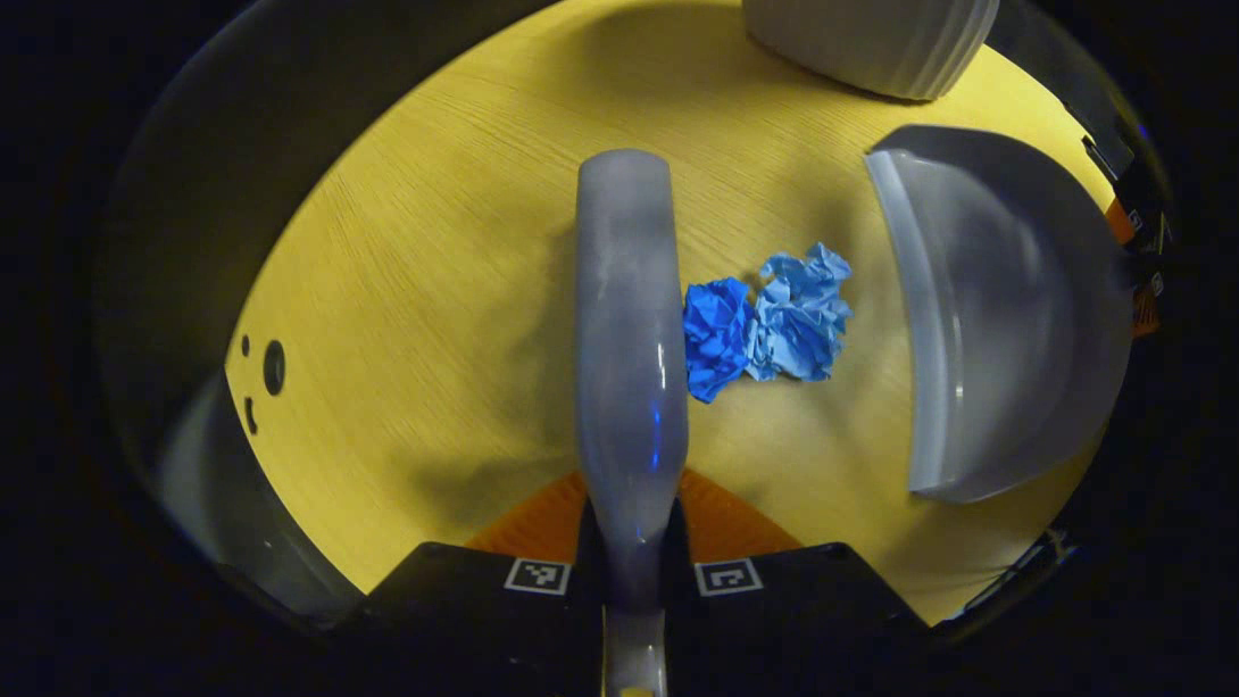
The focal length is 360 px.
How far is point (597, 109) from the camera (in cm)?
20.5
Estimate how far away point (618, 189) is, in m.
0.125
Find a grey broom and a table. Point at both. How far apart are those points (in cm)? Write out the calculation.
Grey broom: pixel (629, 323), depth ~ 11.0 cm
Table: pixel (443, 266), depth ~ 19.2 cm
Difference in the image plane ~ 11.5 cm
Depth difference = 19.2 - 11.0 = 8.2 cm
Total distance = sqrt(difference in the image plane**2 + depth difference**2) = sqrt(11.5**2 + 8.2**2) = 14.1 cm
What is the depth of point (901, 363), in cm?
15.0
